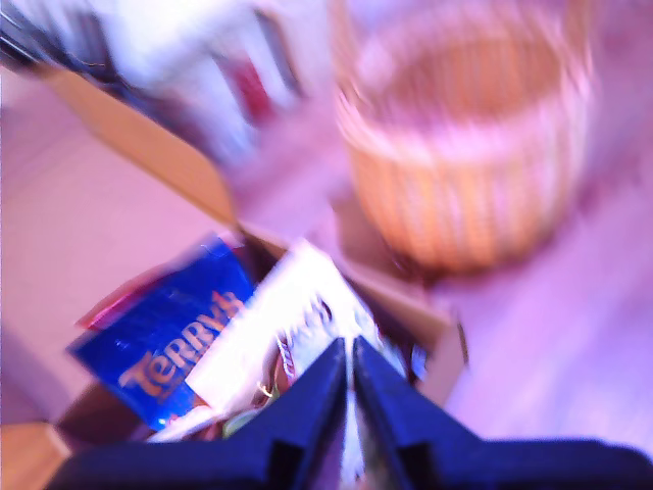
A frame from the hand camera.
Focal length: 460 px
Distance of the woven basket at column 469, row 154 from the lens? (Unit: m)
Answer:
0.284 m
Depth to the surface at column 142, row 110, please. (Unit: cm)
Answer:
51.2 cm
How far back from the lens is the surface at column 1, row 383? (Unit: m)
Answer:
0.319 m
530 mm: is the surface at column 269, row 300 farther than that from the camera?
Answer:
No
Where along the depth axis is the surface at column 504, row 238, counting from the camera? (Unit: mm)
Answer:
341 mm
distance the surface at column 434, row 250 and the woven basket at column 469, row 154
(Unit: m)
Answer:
0.096 m
